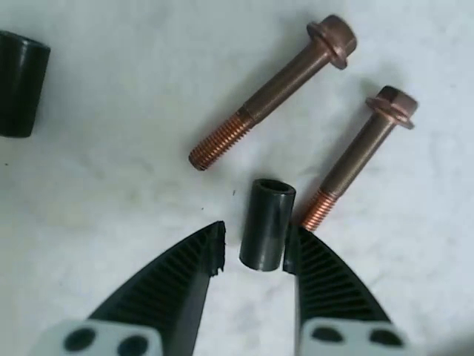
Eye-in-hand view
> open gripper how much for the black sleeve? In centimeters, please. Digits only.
1.7
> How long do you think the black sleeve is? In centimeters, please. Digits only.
3.8
